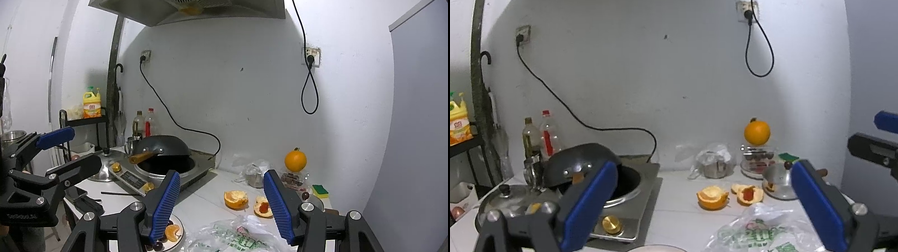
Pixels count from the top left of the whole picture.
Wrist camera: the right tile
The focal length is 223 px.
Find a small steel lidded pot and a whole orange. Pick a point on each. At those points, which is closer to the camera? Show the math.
Small steel lidded pot: at (778, 184), depth ~ 60.2 cm
Whole orange: at (757, 132), depth ~ 75.3 cm
Comparison: 60.2 < 75.3
Answer: small steel lidded pot
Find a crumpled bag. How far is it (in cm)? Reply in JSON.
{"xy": [714, 160], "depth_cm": 76.9}
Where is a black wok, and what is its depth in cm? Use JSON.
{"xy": [580, 164], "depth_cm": 56.7}
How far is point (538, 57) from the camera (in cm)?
76.9
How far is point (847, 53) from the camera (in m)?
0.930
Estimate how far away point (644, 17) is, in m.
0.813
